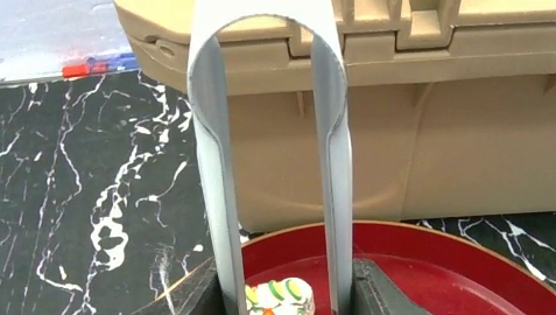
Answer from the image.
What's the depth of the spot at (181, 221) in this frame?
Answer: From the viewpoint of this photo, the spot at (181, 221) is 14.1 inches away.
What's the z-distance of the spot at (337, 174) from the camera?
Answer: The photo places the spot at (337, 174) at a depth of 4.4 inches.
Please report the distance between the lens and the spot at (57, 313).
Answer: The spot at (57, 313) sits 12.6 inches from the camera.
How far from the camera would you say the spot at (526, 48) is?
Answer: The spot at (526, 48) appears at a camera distance of 7.3 inches.
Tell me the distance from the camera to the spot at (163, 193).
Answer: In camera coordinates, the spot at (163, 193) has a depth of 14.8 inches.
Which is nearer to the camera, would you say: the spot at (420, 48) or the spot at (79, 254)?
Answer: Between the spot at (420, 48) and the spot at (79, 254), the one more in the foreground is the spot at (420, 48).
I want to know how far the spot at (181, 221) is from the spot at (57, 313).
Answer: The segment joining the spot at (181, 221) and the spot at (57, 313) has a length of 3.8 inches.
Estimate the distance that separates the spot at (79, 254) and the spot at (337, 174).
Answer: Going straight from the spot at (79, 254) to the spot at (337, 174) covers 11.2 inches.
